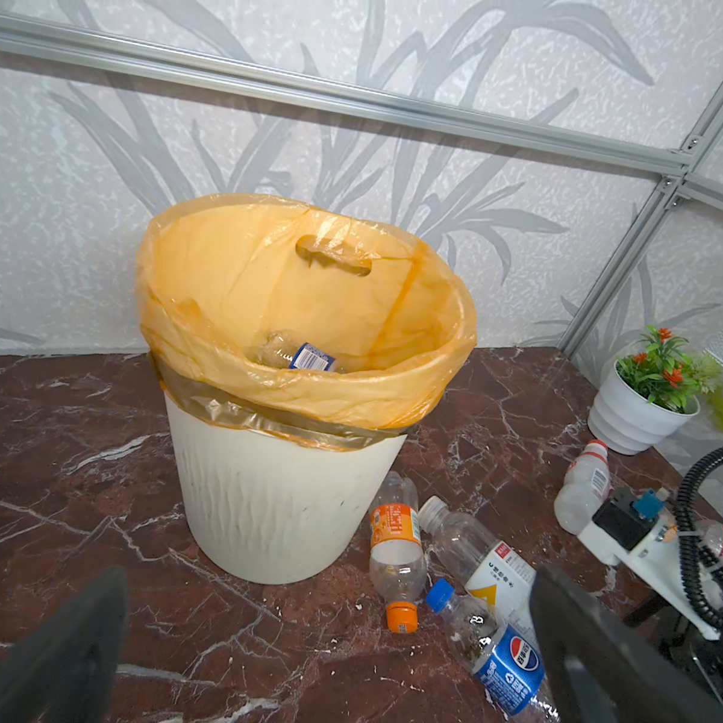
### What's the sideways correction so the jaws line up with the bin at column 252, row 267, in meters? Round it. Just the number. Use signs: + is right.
-0.08

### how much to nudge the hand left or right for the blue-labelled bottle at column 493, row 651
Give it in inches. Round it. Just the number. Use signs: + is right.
6

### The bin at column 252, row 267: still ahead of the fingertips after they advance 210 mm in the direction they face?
Yes

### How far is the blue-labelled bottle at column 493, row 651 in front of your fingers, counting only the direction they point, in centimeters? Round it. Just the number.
16

